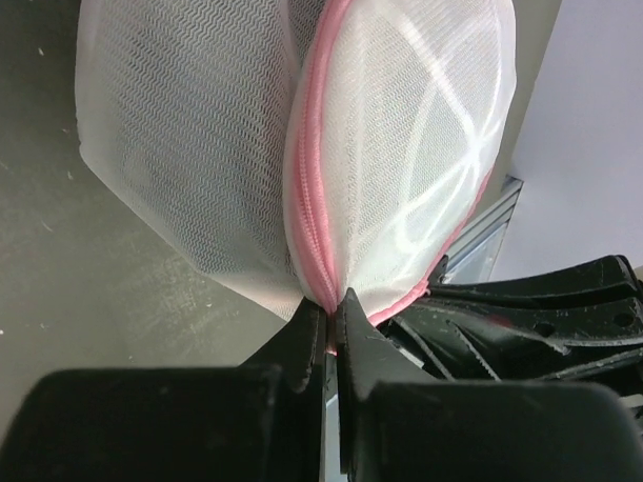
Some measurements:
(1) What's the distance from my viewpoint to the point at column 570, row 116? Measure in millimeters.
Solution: 531 millimeters.
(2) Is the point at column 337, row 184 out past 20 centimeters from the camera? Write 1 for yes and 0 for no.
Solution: 0
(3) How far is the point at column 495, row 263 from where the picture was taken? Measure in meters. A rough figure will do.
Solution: 0.75 meters.
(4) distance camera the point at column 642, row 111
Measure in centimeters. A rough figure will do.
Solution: 47 centimeters.
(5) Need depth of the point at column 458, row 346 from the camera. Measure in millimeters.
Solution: 227 millimeters.
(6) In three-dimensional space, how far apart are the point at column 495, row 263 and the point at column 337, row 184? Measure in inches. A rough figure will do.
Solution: 28 inches.
